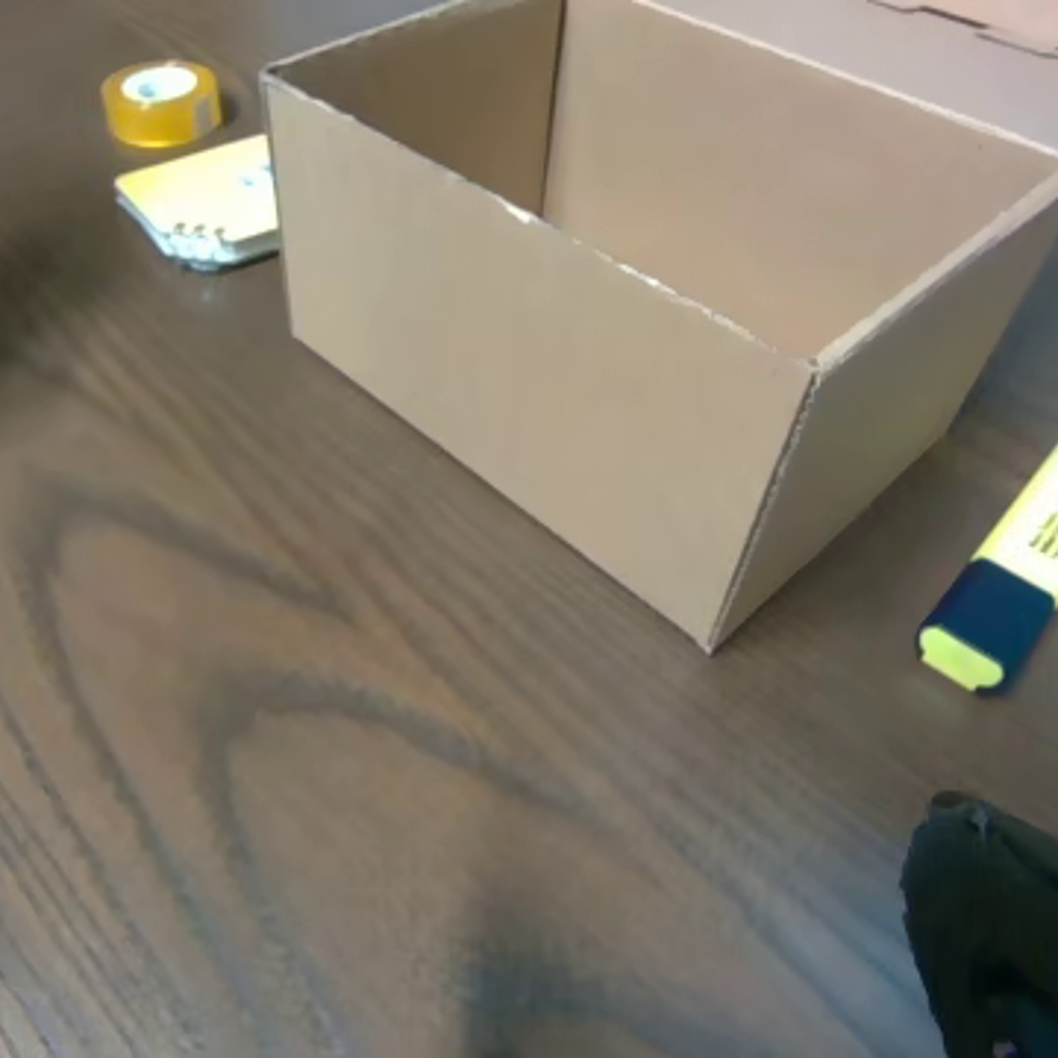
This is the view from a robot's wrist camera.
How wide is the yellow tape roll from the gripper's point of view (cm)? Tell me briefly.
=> Around 5.4 centimetres, I'd say.
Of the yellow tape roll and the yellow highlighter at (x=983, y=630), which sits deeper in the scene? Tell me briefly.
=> The yellow tape roll is more distant.
